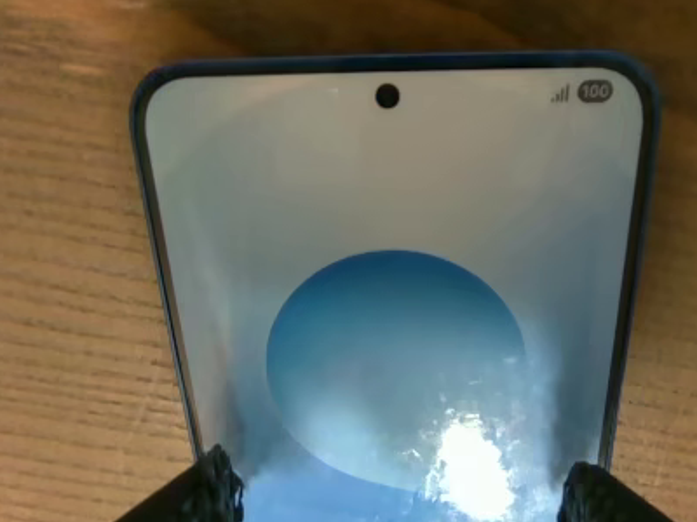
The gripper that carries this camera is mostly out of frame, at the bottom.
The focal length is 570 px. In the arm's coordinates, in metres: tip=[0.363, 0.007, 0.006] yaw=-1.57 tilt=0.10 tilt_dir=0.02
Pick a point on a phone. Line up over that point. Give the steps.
Phone: at (396, 197)
Spot straight below the gripper: (393, 471)
Error right in the picture ≈ 0.000 m
Error up in the picture ≈ 0.049 m
Picture right, in the arm's axes = (cos(yaw), sin(yaw)) = (cos(-1.57), sin(-1.57)) = (0.001, -1.000)
Picture up, in the arm's axes = (-sin(yaw), cos(yaw)) = (1.000, 0.001)
Move = error right × picture right + error up × picture up = 0.000 × (0.001, -1.000) + 0.049 × (1.000, 0.001) = (0.049, 0.000) m
Goal = tip + move = (0.363, 0.007) + (0.049, 0.000) = (0.412, 0.007) m
Distance to move = √(0.049² + 0.000²) = 0.049 m
Lined up before moving (within 0.02 m)? 0.049 ≥ 0.02, so no
